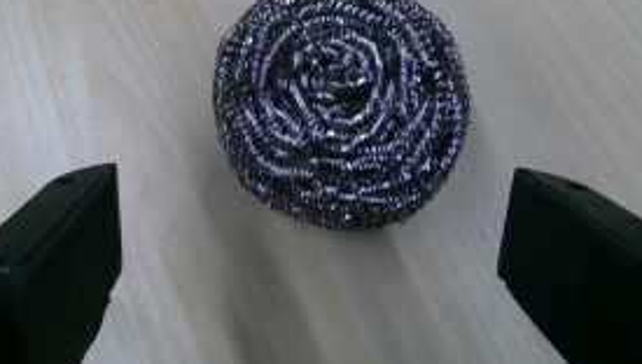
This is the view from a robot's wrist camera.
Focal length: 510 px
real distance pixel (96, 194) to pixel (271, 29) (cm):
5
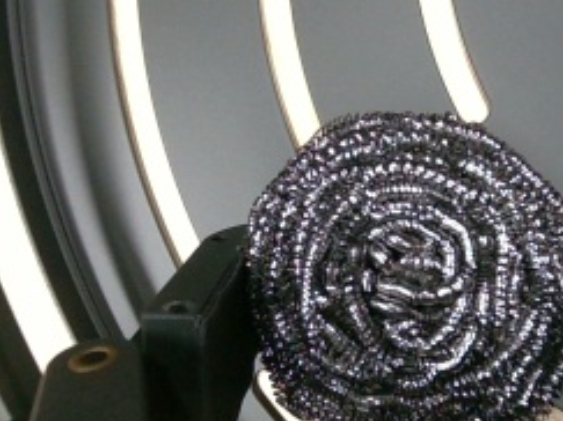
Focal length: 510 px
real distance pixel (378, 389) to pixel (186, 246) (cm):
7
